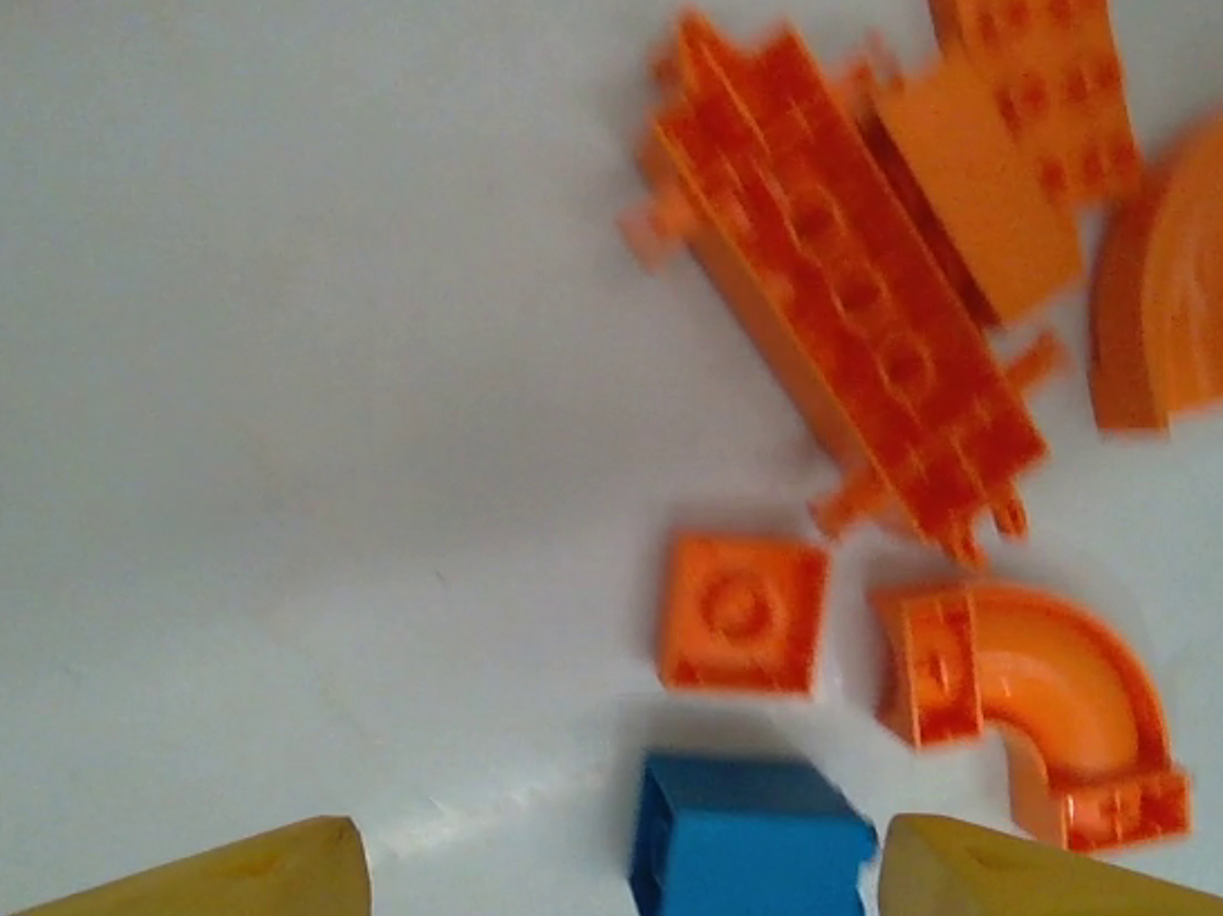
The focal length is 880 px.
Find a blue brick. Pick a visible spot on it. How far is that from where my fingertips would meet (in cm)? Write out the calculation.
Where the fingertips would meet: at (622, 862), depth ≈ 9.4 cm
Blue brick: at (749, 863), depth ≈ 16.5 cm
Forward = object depth - fingertip depth = 16.5 - 9.4 = 7.1 cm
Right of the fingertips ≈ 2.5 cm
Down from the fingertips ≈ 2.7 cm
Straight-line distance = √(forward² + right² + down²) = √(7.1² + 2.5² + 2.7²) = 8.0 cm
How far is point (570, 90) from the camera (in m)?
0.173
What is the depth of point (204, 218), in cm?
16.6
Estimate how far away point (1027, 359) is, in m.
0.171
